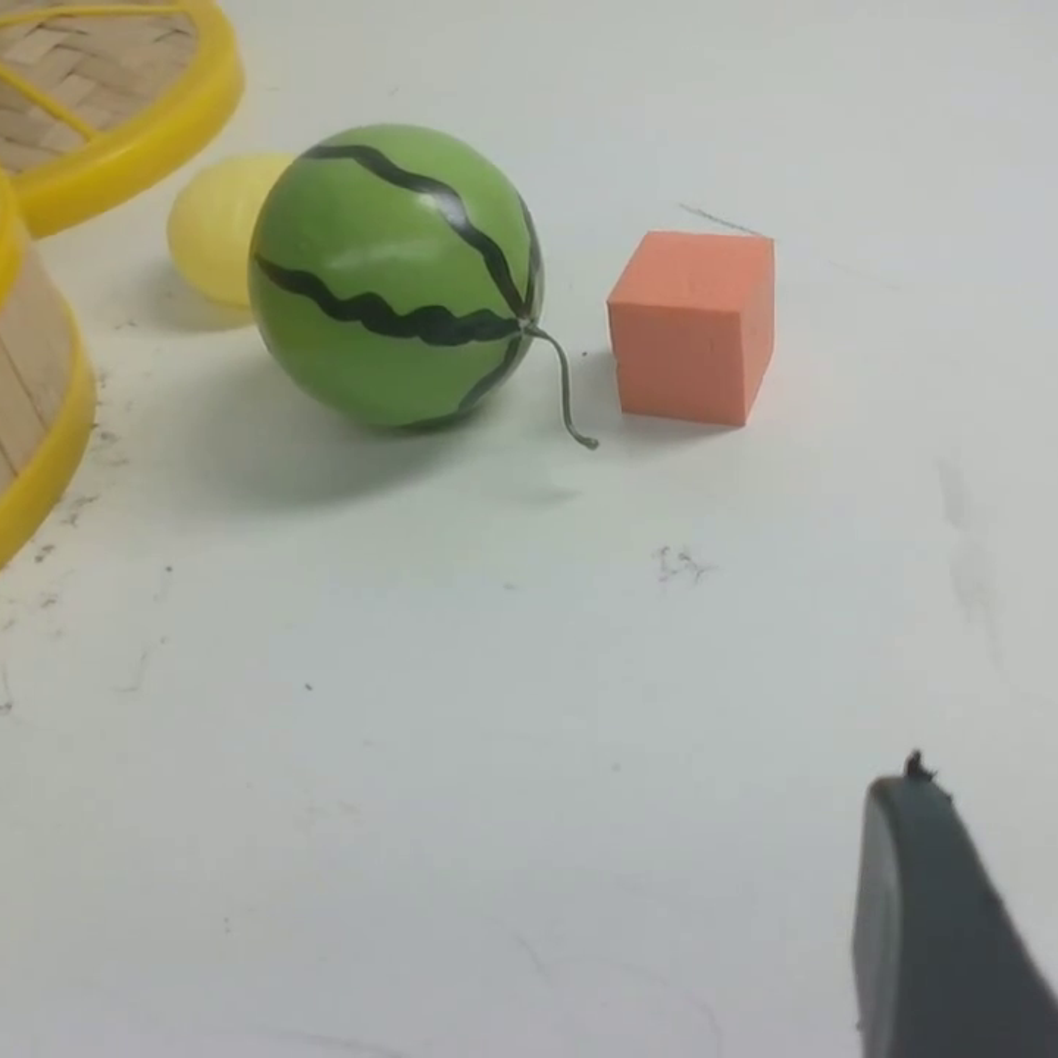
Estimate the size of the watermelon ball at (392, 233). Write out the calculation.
True span ≈ 7.5 cm
Opposite edges: (386, 126), (405, 426)
Span in pixels = √((405 - 386)² + (426 - 126)²) = 301 px
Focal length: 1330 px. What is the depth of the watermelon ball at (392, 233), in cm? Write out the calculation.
Distance = focal length × true span / span in pixels = 1330 × 7.5 / 301 = 33.1 cm
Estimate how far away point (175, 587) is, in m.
0.336
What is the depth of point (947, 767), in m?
0.261
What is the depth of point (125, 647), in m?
0.322
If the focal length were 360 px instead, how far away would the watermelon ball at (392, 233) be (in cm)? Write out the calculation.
Distance = focal length × true span / span in pixels = 360 × 7.5 / 301 = 9.0 cm
